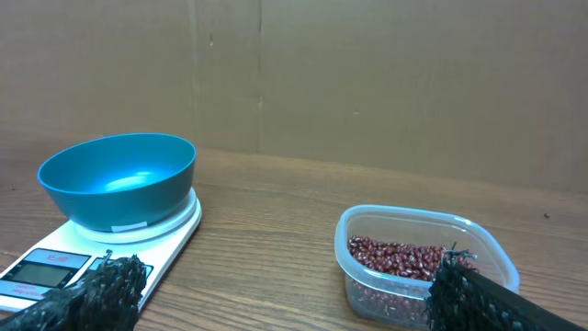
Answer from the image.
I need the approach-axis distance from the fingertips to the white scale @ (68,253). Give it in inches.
7.1 in

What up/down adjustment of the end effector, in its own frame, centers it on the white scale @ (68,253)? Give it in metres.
down by 0.152 m

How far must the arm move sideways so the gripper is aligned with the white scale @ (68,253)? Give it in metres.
left by 0.245 m

